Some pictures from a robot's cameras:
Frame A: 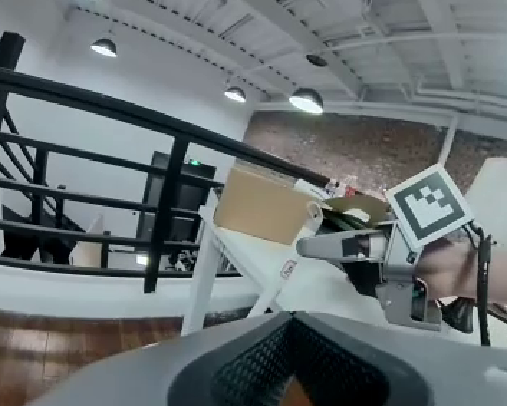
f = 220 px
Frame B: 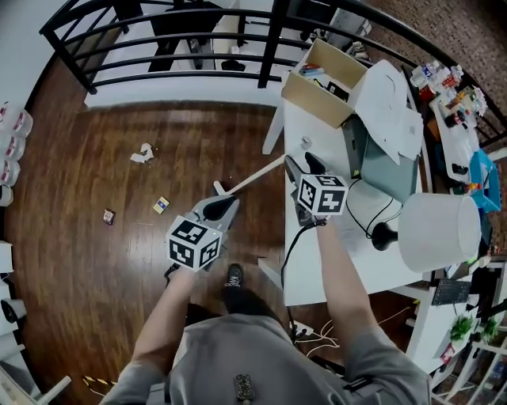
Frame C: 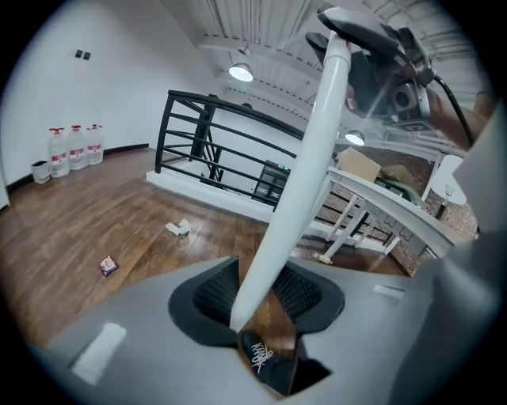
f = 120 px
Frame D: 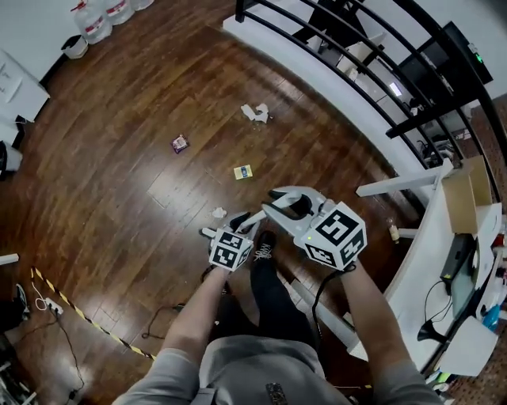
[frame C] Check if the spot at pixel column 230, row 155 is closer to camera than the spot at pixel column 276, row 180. yep
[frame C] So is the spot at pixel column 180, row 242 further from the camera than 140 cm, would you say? nope
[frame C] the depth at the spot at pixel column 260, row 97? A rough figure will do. 466 cm
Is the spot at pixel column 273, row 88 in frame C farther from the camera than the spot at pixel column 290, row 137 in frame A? nope
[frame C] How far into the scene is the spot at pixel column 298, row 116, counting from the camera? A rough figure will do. 506 cm
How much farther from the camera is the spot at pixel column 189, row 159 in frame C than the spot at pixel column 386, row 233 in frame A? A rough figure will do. 168 cm
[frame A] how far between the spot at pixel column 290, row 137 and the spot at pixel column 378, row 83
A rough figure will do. 230 cm
